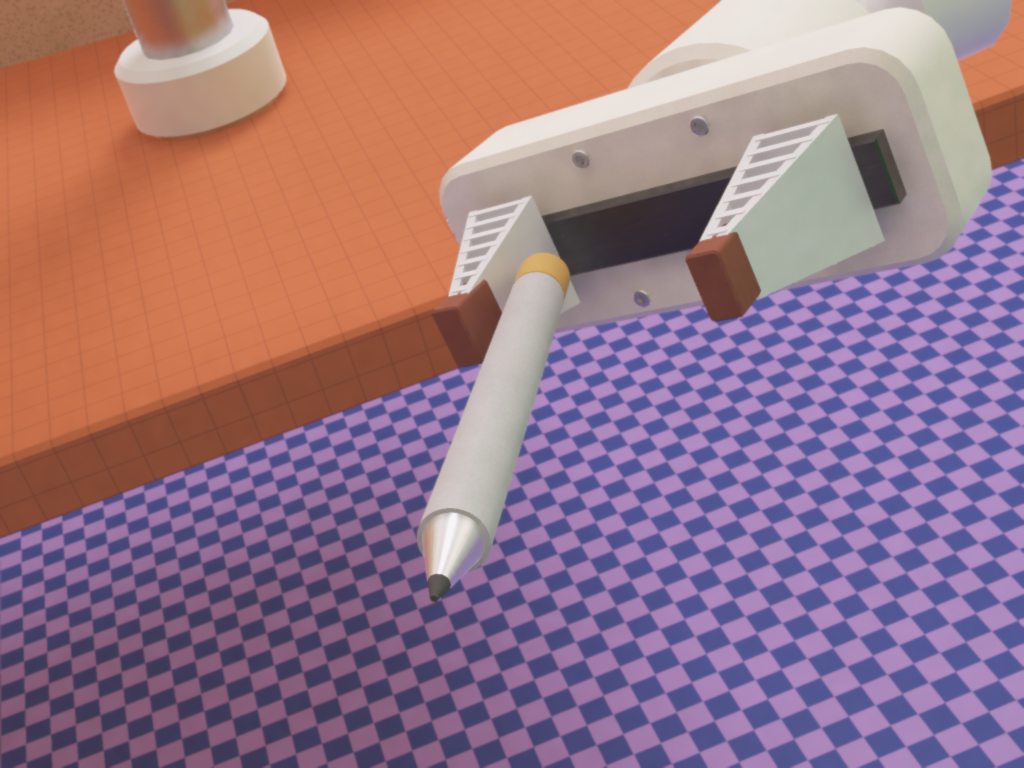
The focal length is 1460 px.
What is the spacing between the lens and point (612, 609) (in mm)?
1588

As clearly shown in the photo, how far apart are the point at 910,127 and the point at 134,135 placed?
47.4 centimetres

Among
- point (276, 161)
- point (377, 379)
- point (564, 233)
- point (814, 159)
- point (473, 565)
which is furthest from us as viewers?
point (276, 161)

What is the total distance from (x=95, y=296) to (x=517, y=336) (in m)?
0.313

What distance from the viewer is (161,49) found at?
26.31 inches

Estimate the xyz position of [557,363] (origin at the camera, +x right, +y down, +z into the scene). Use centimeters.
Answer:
(6.2, -2.8, 200.1)

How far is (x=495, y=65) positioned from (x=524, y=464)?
1.193 m

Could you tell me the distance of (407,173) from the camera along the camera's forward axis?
0.595 metres

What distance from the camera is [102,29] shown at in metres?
0.830

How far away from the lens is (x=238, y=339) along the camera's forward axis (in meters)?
0.516

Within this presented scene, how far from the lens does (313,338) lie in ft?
1.656

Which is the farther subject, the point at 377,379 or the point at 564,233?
the point at 377,379

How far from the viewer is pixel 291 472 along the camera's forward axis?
1.937m

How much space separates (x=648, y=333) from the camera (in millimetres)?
2010

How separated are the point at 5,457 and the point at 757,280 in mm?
292

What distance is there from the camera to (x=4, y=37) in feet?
2.698

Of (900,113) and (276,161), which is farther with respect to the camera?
(276,161)

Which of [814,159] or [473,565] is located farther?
[814,159]

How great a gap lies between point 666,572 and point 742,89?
1.322 m

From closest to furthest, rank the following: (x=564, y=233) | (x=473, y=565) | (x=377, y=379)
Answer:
(x=473, y=565) < (x=564, y=233) < (x=377, y=379)

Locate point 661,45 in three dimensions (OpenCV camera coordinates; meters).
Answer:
(0.066, -0.148, 0.642)

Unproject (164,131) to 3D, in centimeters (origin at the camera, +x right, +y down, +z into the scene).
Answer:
(-16.1, -11.7, 67.6)

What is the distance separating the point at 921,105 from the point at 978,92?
0.249 m
